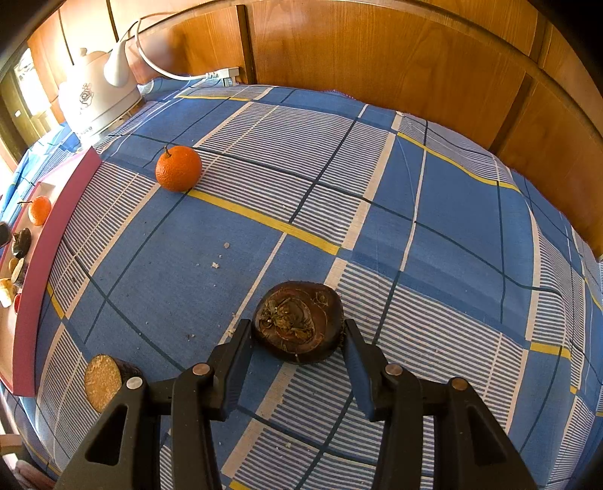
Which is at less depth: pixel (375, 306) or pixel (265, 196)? pixel (375, 306)
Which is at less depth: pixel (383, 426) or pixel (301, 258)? pixel (383, 426)
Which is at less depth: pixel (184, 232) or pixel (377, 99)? pixel (184, 232)
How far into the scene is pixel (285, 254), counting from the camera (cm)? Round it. 14
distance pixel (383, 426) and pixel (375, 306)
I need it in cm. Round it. 7
